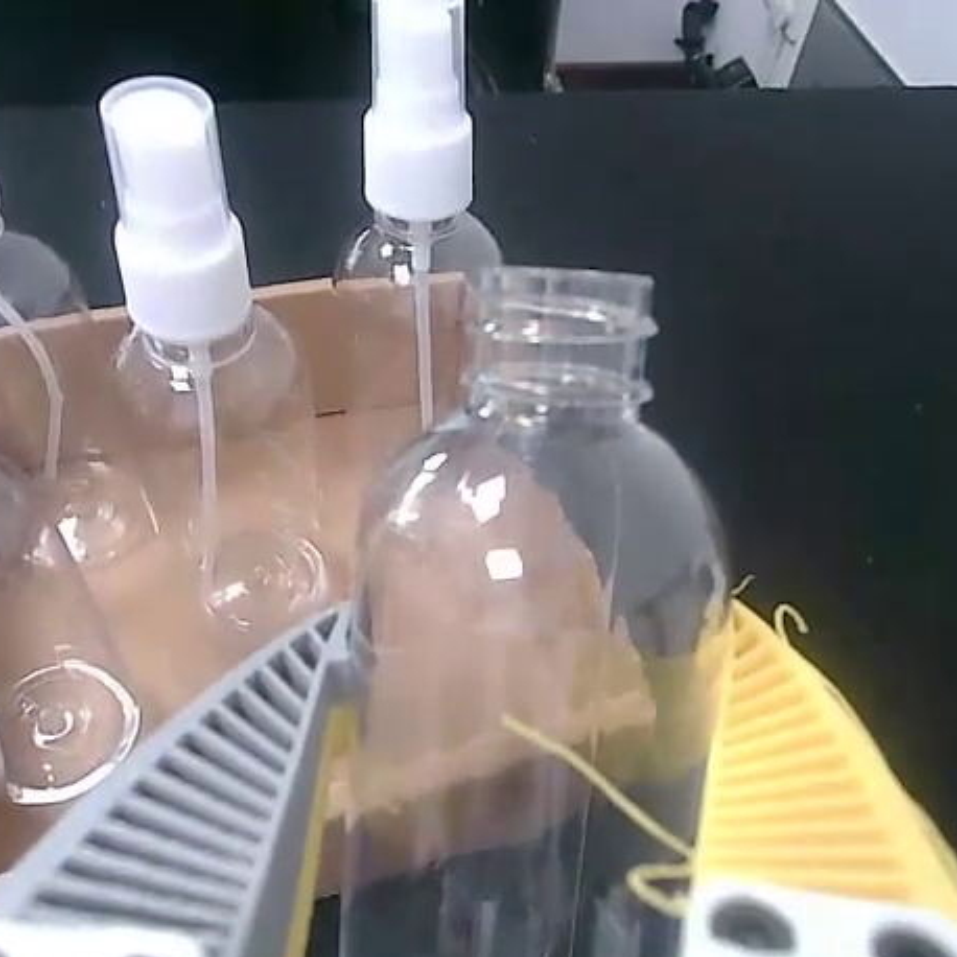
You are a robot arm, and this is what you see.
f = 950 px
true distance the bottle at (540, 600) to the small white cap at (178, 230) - 10.1 cm
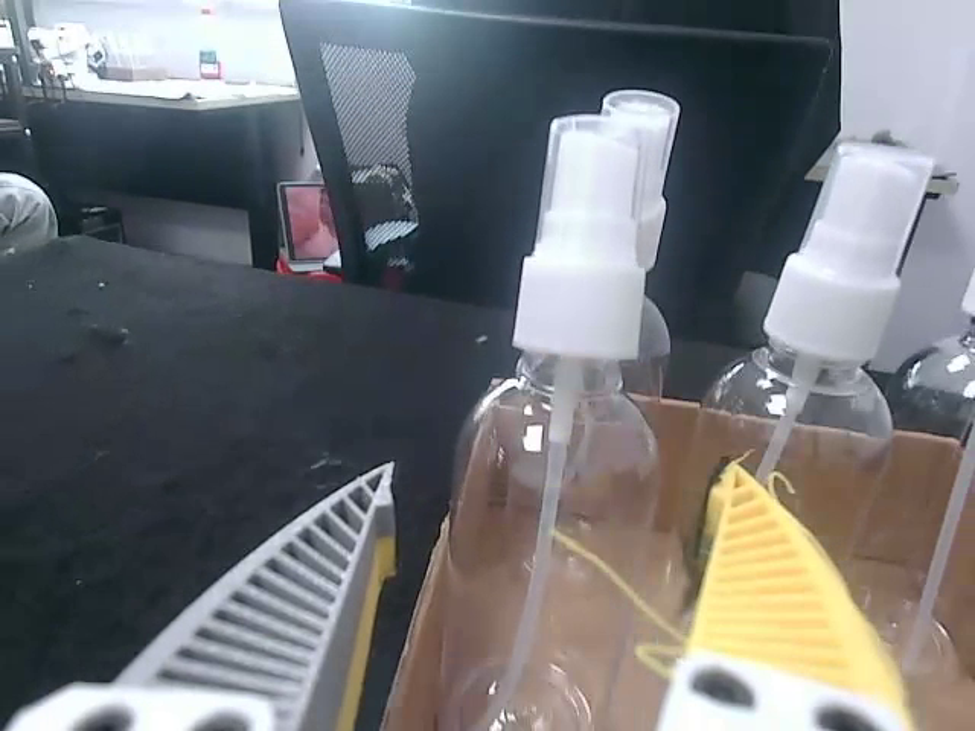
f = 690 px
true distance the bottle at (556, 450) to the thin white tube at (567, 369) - 1.6 cm
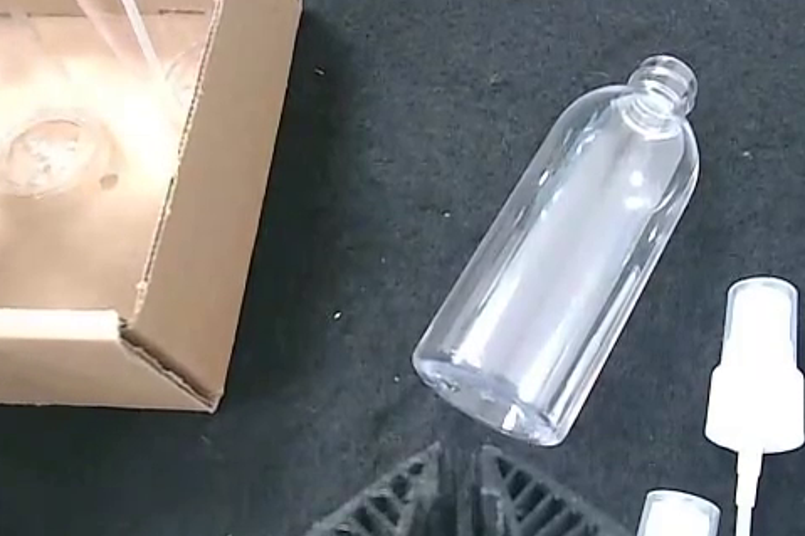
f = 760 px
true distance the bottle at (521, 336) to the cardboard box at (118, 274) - 13.3 cm
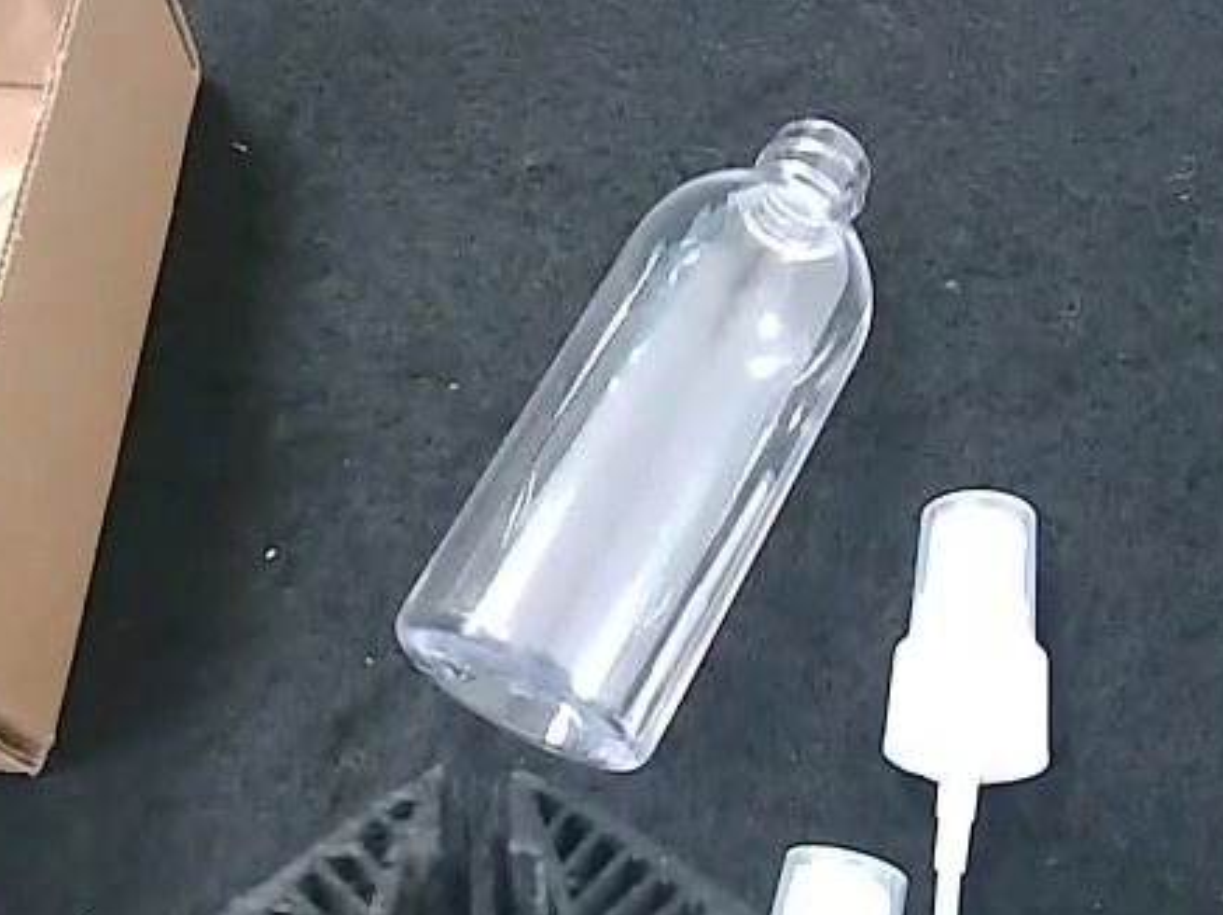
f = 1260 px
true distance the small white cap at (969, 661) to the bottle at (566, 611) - 6.1 cm
